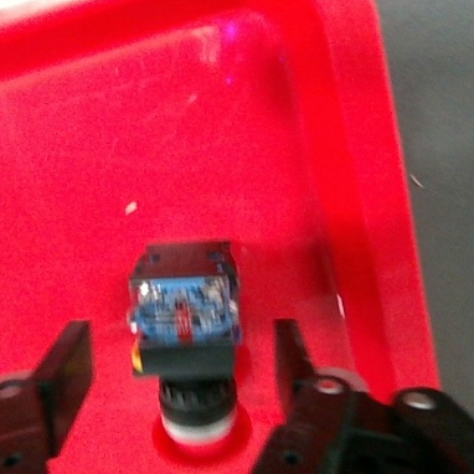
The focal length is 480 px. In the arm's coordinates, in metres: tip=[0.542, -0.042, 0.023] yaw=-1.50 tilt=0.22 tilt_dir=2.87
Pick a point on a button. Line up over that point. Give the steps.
Button: pixel (185, 307)
Spot straight below the gripper: (183, 363)
Error right in the image ≈ 0.002 m
Error up in the image ≈ 0.025 m
Image right, in the arm's axes = (cos(yaw), sin(yaw)) = (cos(-1.50), sin(-1.50)) = (0.071, -0.997)
Image up, in the arm's axes = (-sin(yaw), cos(yaw)) = (0.997, 0.071)
Move = error right × image right + error up × image up = 0.002 × (0.071, -0.997) + 0.025 × (0.997, 0.071) = (0.025, 0.000) m
Target = tip + move = (0.542, -0.042) + (0.025, 0.000) = (0.567, -0.042) m
Distance to move = √(0.025² + 0.000²) = 0.025 m
Already lined up (within 0.02 m)? 0.025 ≥ 0.02, so no
